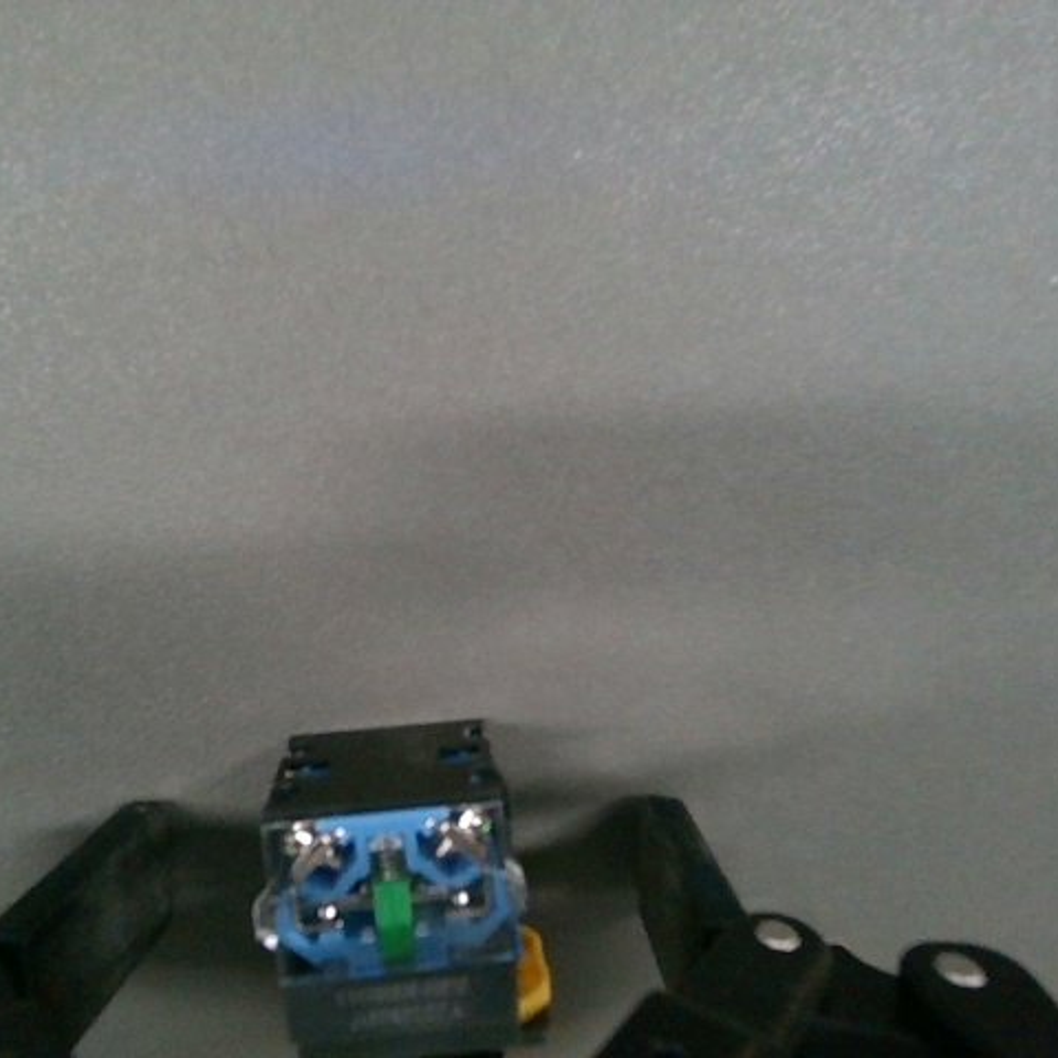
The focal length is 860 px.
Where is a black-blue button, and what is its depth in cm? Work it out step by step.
Location: (386, 915)
Edge pixels: (257, 900), (523, 883)
Size in the image = √((523 − 257)² + (900 − 883)²) = 267 px
True size ≈ 3.8 cm
Depth = focal length × true size ÷ size in the image = 860 × 3.8 ÷ 267 = 12.2 cm
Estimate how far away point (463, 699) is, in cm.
14.1
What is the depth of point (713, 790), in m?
0.146
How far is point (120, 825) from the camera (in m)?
0.139
